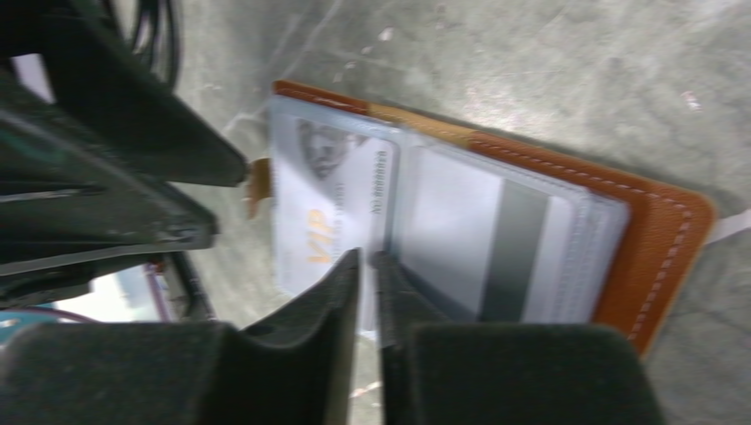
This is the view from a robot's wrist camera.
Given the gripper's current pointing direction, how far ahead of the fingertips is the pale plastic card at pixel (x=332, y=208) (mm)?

17 mm

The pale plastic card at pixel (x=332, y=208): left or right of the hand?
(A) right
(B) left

(B)

